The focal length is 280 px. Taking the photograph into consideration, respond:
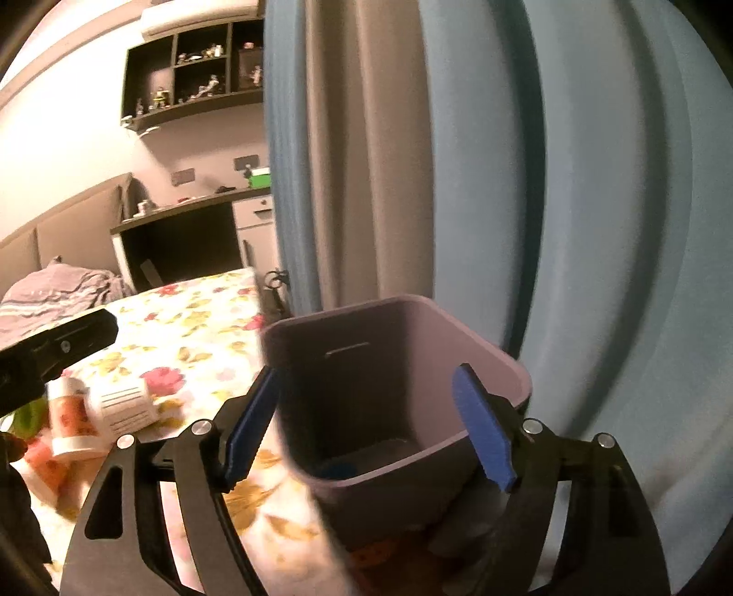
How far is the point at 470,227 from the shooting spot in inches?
10.81

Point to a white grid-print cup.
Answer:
(123, 404)

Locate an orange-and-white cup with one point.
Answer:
[73, 422]

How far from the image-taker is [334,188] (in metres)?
0.44

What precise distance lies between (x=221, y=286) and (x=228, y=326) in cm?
19.1

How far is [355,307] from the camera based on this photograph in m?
0.38

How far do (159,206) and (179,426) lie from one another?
189.1 centimetres

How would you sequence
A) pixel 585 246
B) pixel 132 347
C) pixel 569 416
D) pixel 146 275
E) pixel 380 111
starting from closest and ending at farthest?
1. pixel 585 246
2. pixel 569 416
3. pixel 380 111
4. pixel 132 347
5. pixel 146 275

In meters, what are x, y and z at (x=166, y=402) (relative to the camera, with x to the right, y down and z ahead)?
(-0.239, 0.123, 0.263)

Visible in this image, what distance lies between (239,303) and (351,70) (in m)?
0.45

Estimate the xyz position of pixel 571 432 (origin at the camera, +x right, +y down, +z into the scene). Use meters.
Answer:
(0.180, 0.115, 0.179)

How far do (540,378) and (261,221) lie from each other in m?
1.39

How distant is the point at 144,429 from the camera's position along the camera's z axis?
0.22 m

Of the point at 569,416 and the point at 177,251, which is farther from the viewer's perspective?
the point at 177,251

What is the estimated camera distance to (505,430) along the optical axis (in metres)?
0.07

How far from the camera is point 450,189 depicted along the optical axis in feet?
0.93

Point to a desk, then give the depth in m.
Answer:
(183,238), 1.398 m

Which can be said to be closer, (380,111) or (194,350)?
(380,111)

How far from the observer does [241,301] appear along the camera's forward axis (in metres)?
0.49

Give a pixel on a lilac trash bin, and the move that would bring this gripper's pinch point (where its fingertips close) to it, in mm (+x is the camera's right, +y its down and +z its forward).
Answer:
(486,344), offset (131, 12, 157)

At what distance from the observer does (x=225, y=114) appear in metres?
1.43
